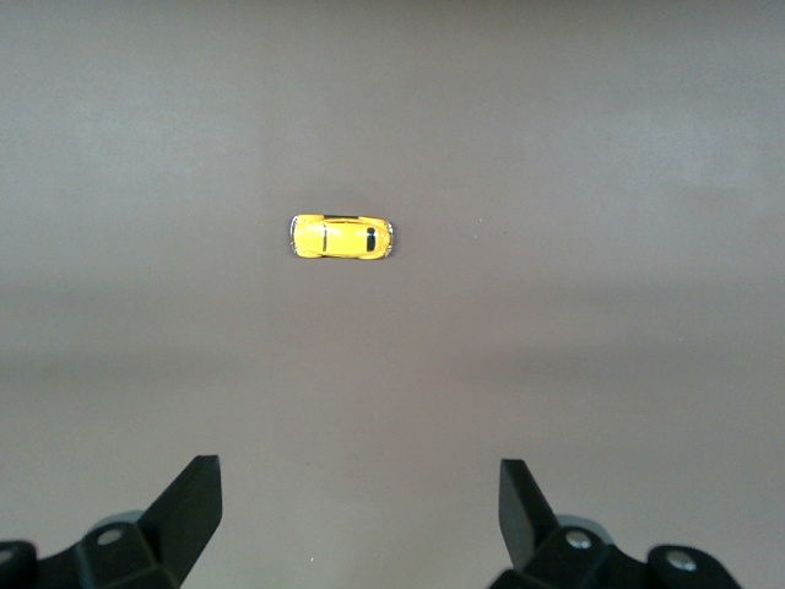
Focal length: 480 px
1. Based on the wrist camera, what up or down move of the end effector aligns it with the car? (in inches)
3.3 up
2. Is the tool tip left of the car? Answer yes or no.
no
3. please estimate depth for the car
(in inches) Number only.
20.0
